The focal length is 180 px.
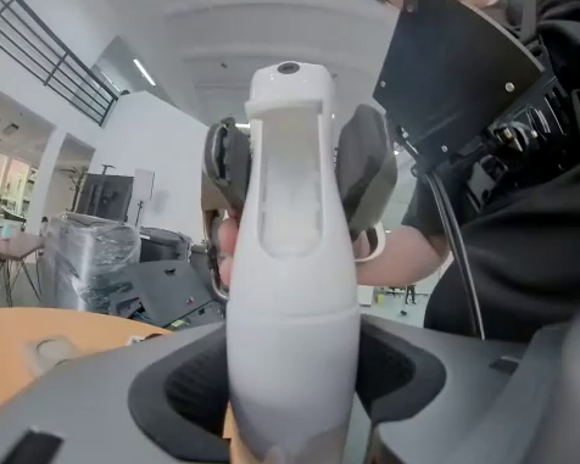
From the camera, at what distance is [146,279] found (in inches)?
33.92

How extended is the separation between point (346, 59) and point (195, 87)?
224.85 inches

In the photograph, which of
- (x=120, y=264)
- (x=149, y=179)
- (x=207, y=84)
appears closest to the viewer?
(x=120, y=264)

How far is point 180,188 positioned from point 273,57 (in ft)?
17.070

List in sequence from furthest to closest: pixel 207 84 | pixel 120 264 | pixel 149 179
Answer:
pixel 207 84 > pixel 149 179 > pixel 120 264

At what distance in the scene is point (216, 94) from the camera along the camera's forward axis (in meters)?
5.994

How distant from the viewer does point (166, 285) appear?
0.969 metres

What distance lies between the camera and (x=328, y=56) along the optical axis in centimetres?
416.3

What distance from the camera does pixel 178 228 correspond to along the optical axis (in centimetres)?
273.0

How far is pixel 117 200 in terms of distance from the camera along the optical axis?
223.1 cm

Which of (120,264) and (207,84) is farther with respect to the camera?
(207,84)

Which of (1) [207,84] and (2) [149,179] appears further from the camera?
(1) [207,84]

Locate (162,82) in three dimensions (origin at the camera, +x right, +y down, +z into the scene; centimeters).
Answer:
(-412.9, -484.0, 414.7)

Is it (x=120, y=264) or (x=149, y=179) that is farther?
(x=149, y=179)

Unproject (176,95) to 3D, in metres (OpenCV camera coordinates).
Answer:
(-4.073, -4.863, 4.953)

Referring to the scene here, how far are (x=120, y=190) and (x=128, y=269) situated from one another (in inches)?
98.27

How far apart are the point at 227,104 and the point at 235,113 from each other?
2.104 ft

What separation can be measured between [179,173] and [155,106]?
1.856 metres

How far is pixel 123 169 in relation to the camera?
2.720 meters

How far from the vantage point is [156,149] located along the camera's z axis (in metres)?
2.783

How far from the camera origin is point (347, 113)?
636.9 centimetres

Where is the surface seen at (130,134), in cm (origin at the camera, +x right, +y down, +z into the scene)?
(-327.9, -198.8, 276.8)

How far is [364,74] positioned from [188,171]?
6.019 meters
